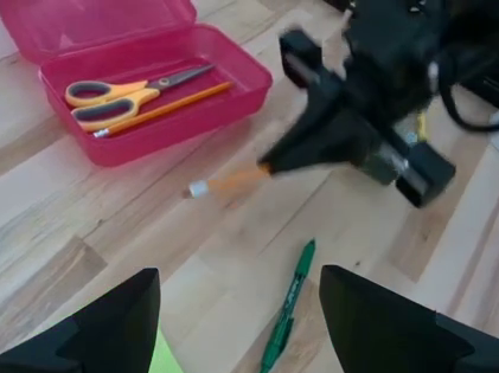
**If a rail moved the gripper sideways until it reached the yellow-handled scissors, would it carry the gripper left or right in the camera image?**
left

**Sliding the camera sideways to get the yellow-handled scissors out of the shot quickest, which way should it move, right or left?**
right

